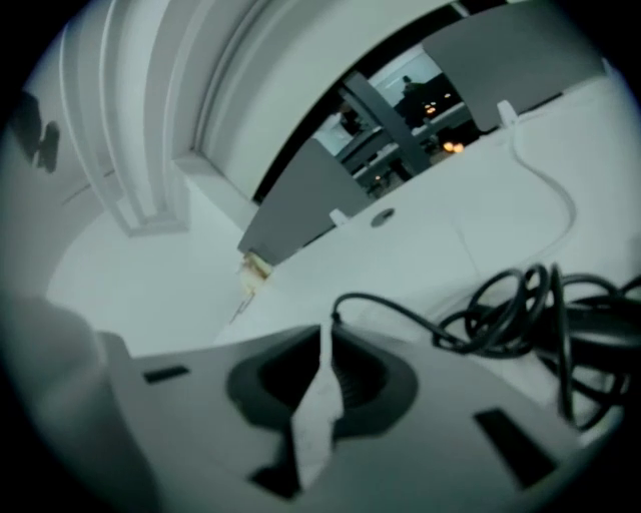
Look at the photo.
Looking through the camera, the spot at (380,163) is about 0.93 metres away.
For the spot at (461,287) versus the spot at (290,288), closer to the camera is the spot at (461,287).
Of the two, the spot at (262,254) and the spot at (386,230), the one nearest the camera is the spot at (386,230).
The range from the camera to the spot at (189,306) is 1.02 metres.
